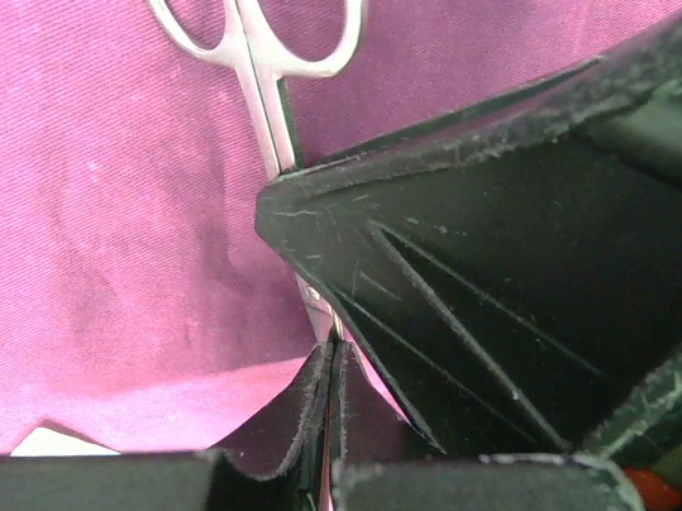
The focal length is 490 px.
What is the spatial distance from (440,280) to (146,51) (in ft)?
0.259

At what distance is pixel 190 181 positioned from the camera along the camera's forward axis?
4.73 inches

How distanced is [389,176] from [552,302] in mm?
30

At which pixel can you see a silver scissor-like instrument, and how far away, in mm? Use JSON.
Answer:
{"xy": [256, 72], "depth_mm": 107}

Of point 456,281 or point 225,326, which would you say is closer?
point 456,281

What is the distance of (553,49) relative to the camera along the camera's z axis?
126 mm

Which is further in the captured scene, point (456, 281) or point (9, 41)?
point (9, 41)

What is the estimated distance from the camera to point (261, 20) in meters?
0.102

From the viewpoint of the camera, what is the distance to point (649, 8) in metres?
0.127

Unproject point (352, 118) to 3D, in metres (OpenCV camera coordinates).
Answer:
(0.003, -0.034, 0.122)

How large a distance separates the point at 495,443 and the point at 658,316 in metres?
0.034

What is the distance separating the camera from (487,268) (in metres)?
0.070

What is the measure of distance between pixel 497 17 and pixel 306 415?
0.103 m

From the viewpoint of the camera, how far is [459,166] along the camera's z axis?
0.066m

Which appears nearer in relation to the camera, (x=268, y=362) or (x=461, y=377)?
(x=461, y=377)

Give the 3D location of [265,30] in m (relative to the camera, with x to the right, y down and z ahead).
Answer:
(-0.016, -0.046, 0.103)

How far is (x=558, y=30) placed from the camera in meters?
0.124

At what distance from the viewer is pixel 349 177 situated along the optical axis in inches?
3.26
